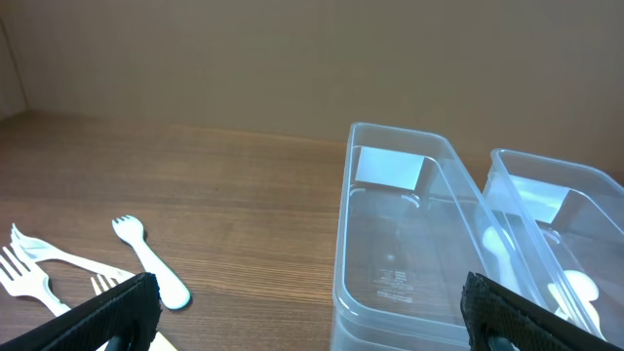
1. Suppose the white handle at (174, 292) stays put and the gripper edges left from the camera's view. Does the gap between them shrink?
yes
2. If the image were rotated 180 degrees, which side would the white handle be on, left or right?
right
